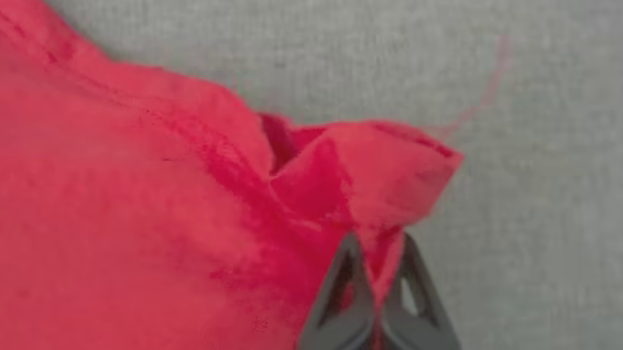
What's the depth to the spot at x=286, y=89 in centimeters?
19.3 cm
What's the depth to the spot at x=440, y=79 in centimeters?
19.1 cm
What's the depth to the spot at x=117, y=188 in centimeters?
18.9 cm
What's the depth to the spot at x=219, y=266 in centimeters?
18.3 cm
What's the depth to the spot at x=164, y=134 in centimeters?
19.4 cm
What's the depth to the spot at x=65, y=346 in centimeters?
18.3 cm
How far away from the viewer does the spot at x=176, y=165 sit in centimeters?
19.0 cm
